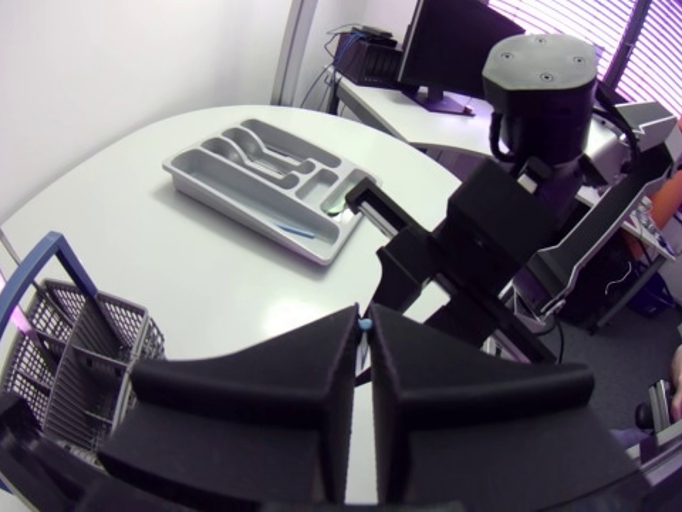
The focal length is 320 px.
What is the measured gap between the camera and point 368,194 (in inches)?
7.70

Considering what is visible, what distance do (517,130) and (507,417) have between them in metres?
0.139

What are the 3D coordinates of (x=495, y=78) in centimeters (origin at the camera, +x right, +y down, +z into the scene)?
(6.9, -7.9, 11.7)

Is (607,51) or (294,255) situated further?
(607,51)

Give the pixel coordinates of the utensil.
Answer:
(365, 326)

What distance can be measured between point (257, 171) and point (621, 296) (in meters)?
1.973

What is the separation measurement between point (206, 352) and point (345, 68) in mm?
1299

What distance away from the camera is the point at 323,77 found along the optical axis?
4.796ft

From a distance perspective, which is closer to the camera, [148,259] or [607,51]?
[148,259]

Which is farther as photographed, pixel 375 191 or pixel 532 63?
pixel 375 191

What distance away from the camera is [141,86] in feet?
2.032

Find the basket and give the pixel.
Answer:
(66, 371)

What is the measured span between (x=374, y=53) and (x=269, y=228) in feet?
3.493

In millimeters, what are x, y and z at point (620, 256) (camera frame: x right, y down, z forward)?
(1417, 36, 1190)

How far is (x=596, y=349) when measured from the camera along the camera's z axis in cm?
147.1

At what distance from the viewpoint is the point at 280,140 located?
70.5 centimetres

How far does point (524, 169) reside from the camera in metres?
0.124

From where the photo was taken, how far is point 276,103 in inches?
36.61

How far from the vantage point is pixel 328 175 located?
63.5 cm
